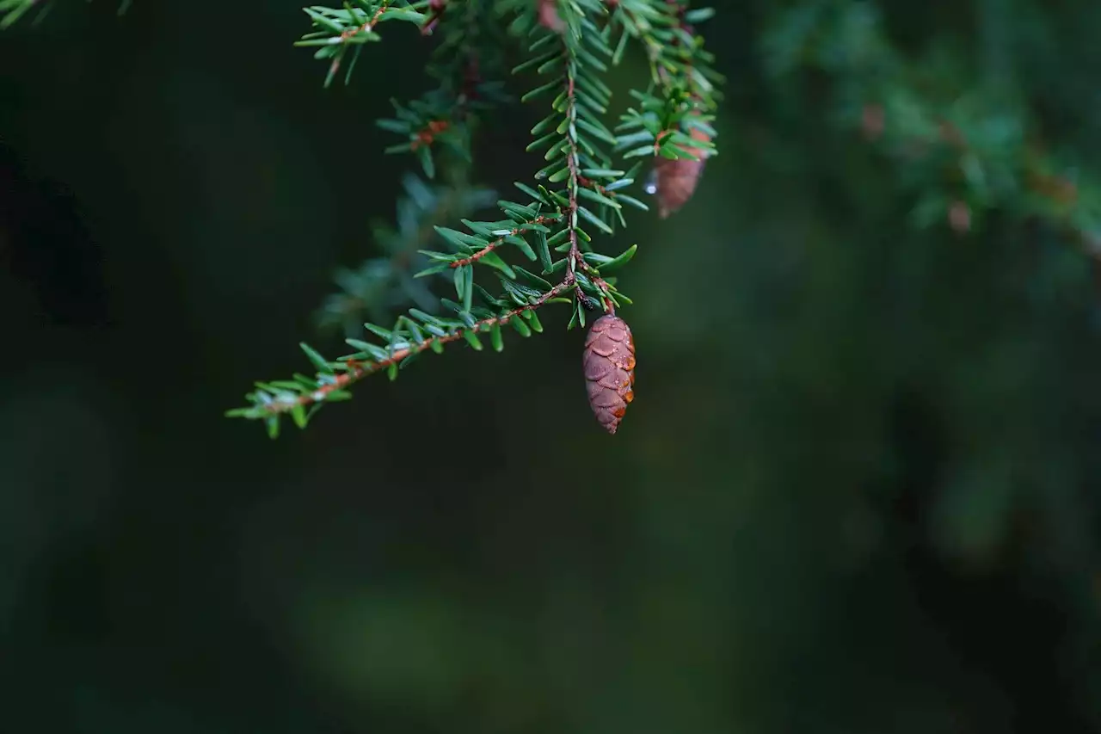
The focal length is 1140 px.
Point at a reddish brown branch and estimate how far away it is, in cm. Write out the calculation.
Location: (400, 355)
Edges: (267, 410), (569, 286)
Span in the image = sqrt((569 - 267)^2 + (410 - 286)^2) = 326 px
Physical span: about 6.0 cm
Distance from the camera = focal length * physical span / span in the image = 1140 * 6.0 / 326 = 21.0 cm
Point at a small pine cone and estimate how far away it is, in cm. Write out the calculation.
Location: (609, 369)
Edges: (609, 314), (610, 432)
Span in the image = sqrt((610 - 609)^2 + (432 - 314)^2) = 118 px
Physical span: about 2.2 cm
Distance from the camera = focal length * physical span / span in the image = 1140 * 2.2 / 118 = 21.3 cm
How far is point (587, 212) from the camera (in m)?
0.217
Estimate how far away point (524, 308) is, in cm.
21.0
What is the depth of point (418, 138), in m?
0.261
